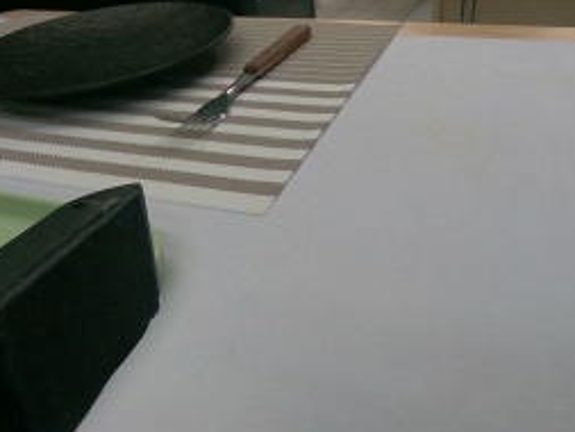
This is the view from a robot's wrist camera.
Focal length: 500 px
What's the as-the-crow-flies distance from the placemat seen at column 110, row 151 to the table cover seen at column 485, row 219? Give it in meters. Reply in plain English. 0.224 m or so.
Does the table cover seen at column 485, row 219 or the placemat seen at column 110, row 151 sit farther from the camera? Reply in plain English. Farther: the placemat
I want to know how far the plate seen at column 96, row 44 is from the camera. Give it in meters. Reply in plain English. I'd estimate 0.461 m.
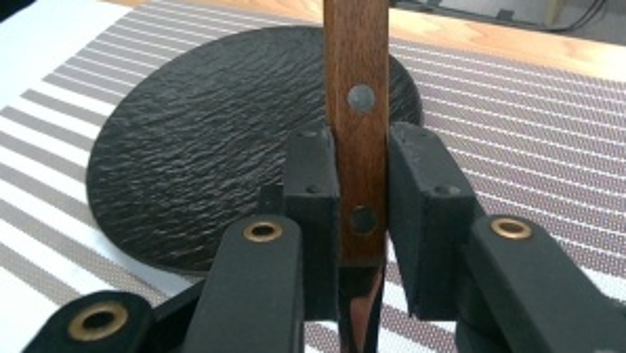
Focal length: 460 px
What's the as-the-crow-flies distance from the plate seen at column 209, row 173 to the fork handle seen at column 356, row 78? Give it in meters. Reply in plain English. 0.206 m or so.
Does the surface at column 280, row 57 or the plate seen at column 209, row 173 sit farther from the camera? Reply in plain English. Farther: the surface at column 280, row 57
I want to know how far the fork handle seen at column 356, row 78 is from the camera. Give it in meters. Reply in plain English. I'd estimate 0.093 m.
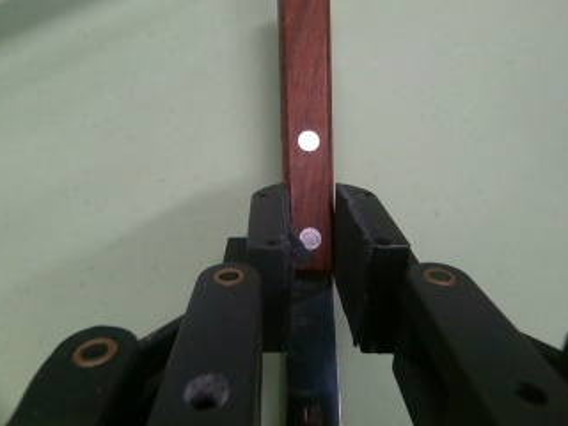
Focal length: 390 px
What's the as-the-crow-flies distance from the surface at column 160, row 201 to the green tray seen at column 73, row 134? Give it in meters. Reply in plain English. 0.032 m or so.
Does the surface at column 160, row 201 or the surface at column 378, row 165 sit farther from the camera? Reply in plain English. Farther: the surface at column 378, row 165
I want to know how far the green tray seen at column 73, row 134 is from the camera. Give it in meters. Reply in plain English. I'd estimate 0.109 m.
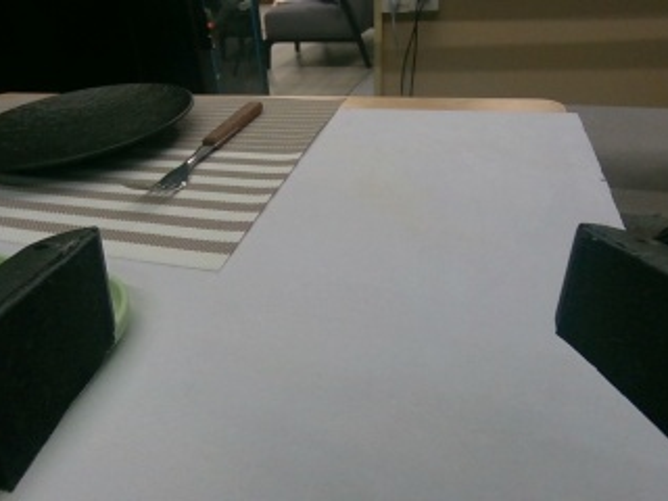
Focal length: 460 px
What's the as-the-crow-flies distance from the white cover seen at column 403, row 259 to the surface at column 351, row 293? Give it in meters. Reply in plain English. 0.037 m or so.
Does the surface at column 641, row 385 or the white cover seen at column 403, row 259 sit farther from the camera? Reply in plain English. Farther: the white cover seen at column 403, row 259
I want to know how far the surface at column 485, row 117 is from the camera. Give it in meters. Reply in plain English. I'd estimate 0.399 m.
